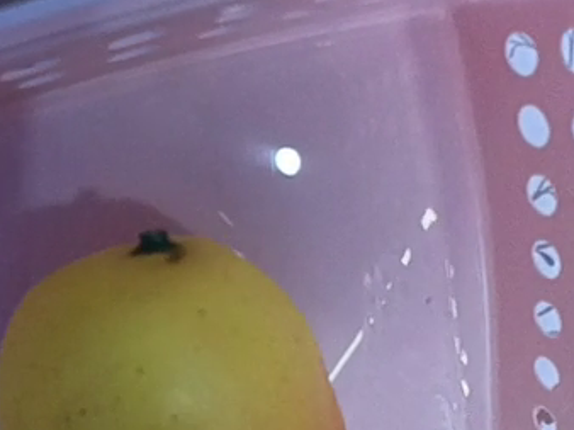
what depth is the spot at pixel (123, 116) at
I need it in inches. 4.2 in
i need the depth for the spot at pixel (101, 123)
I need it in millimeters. 105 mm
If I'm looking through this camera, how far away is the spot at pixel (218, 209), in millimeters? 116 mm
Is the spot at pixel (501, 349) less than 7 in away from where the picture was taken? yes
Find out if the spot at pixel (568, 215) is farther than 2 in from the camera yes
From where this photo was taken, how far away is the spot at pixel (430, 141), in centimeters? 12.8 cm
